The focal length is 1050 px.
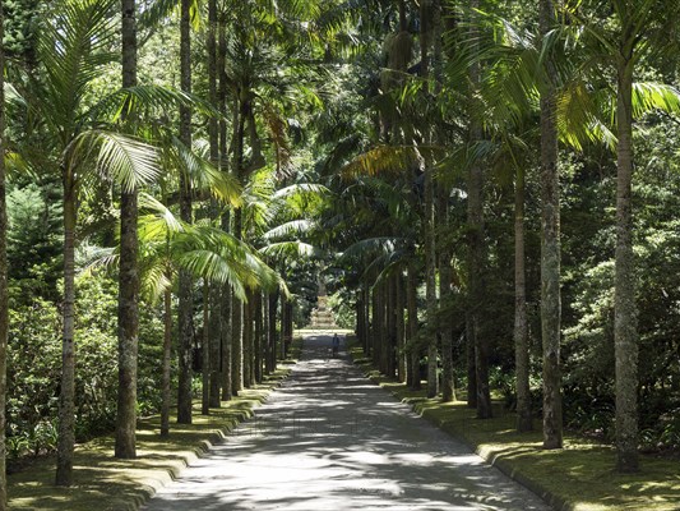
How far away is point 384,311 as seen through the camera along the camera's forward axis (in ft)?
186

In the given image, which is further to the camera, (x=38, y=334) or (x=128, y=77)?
(x=38, y=334)

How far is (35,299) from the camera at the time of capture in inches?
839

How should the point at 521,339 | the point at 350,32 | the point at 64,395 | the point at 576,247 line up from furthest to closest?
the point at 350,32 > the point at 576,247 > the point at 521,339 > the point at 64,395

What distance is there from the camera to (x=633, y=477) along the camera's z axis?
1349 cm

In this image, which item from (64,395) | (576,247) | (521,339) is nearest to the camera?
(64,395)

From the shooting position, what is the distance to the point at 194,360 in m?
49.4

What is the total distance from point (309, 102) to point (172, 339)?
331 inches

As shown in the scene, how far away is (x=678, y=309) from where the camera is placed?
17.8 meters

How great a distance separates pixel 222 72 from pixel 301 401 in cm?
1101

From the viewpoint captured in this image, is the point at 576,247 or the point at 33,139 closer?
the point at 33,139

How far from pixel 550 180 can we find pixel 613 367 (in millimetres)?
3430

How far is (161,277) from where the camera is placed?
831 inches

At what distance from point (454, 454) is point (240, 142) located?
56.0 feet

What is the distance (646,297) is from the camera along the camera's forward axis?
18.2 metres

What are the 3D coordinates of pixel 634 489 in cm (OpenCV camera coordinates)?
(348, 277, 1241)

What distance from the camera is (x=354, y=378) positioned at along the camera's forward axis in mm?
50381

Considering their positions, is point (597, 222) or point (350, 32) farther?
point (350, 32)

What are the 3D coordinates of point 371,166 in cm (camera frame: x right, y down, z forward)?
(76, -212, 2508)

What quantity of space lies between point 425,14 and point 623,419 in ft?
71.3

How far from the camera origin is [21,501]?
11.9m

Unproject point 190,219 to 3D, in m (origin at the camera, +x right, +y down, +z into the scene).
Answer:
(-3.19, -0.78, 22.39)

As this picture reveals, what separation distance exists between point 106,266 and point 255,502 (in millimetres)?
9543
